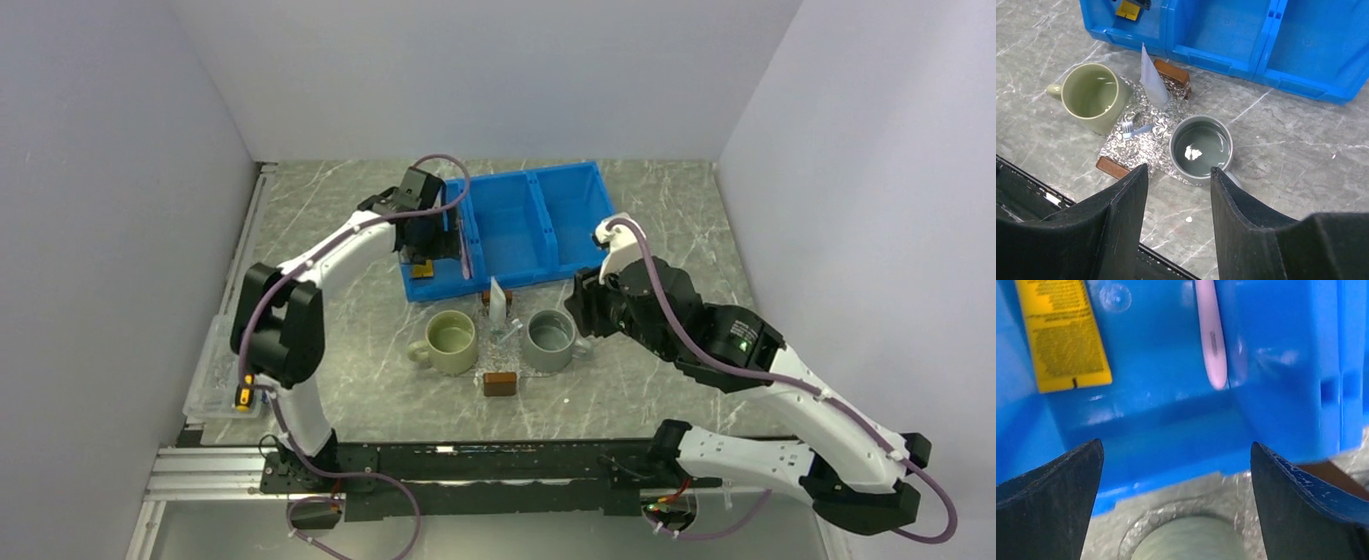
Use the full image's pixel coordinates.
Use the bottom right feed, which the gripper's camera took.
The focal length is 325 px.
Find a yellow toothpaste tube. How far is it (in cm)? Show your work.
Position in the image: (1055, 311)
Edge pixels: (1022, 313), (1088, 299)
Apparent span = sqrt((1088 - 1022)**2 + (313 - 299)**2) = 67 px
True span ~ 3.7 cm
Distance = focal length * true span / apparent span = 325 * 3.7 / 67 = 17.9 cm
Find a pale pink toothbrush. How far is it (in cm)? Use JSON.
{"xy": [1207, 319], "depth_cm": 21.2}
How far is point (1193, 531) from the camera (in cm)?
25.7
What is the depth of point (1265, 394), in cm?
18.3
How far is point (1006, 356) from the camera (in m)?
0.17
